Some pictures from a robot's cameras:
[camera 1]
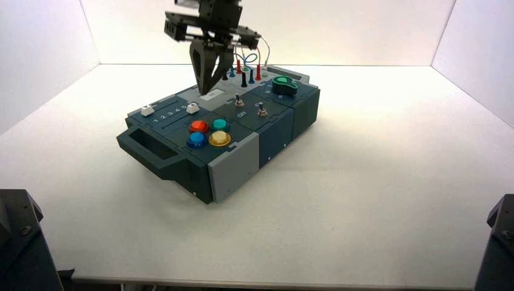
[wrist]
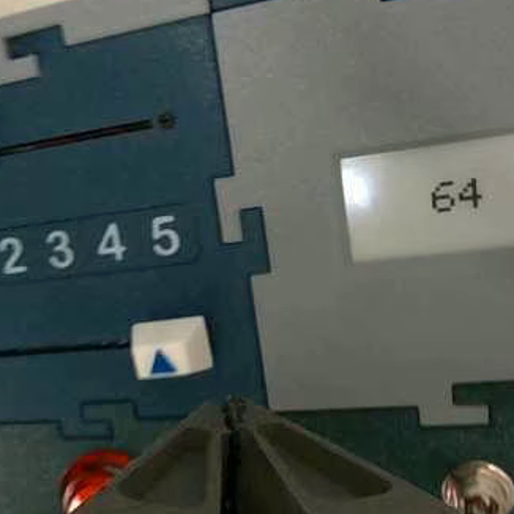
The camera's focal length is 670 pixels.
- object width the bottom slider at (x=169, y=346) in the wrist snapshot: 0.019 m
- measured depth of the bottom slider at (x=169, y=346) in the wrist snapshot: 0.163 m
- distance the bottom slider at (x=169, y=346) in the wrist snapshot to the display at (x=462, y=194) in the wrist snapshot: 0.076 m
